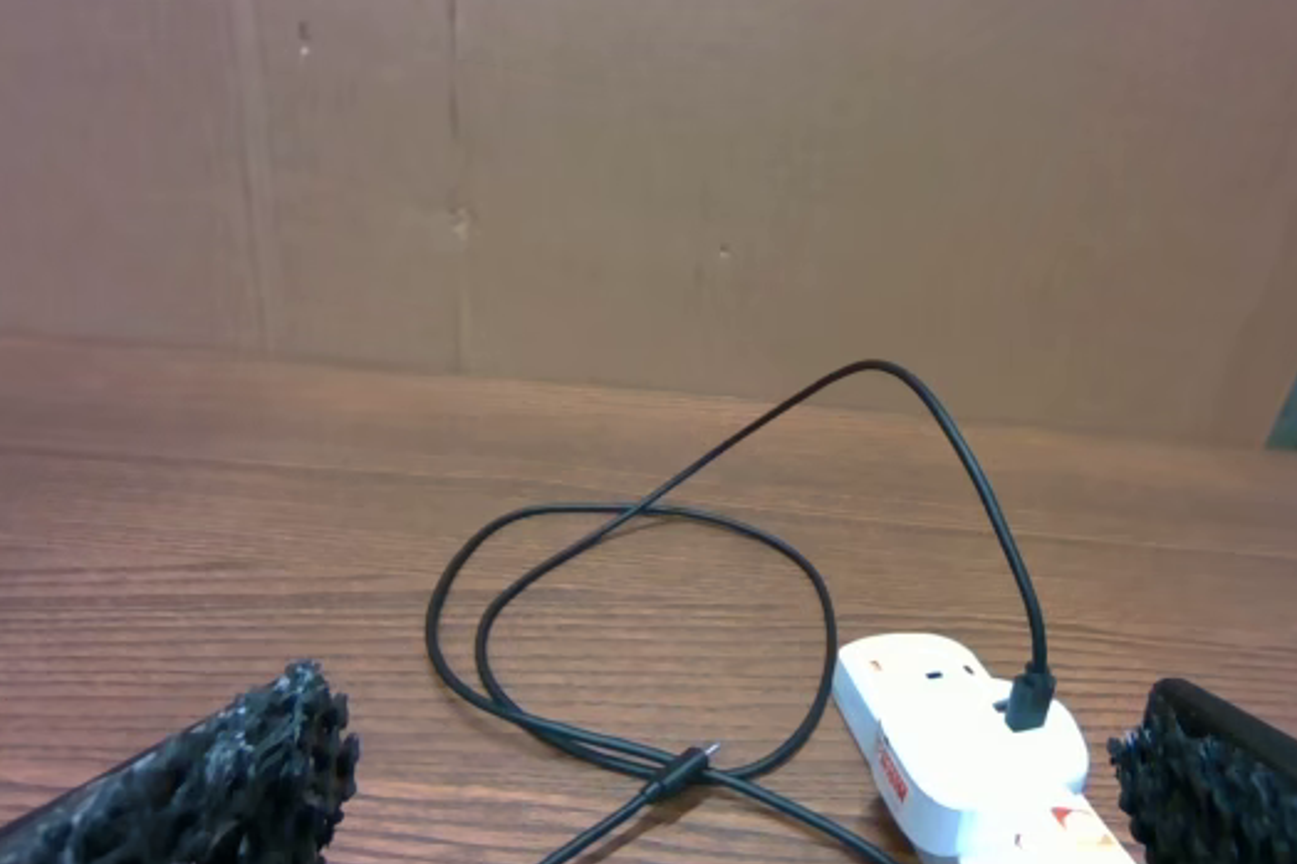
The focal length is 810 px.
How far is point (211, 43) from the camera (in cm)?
52.8
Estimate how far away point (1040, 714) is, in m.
0.267
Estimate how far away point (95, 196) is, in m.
0.565
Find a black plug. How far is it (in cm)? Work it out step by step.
Pixel: (1033, 694)
Edges: (1022, 728), (1039, 668)
Apparent size = sqrt((1039 - 1022)**2 + (728 - 668)**2) = 62 px
Real size ~ 2.1 cm
Distance = focal length * real size / apparent size = 810 * 2.1 / 62 = 27.4 cm
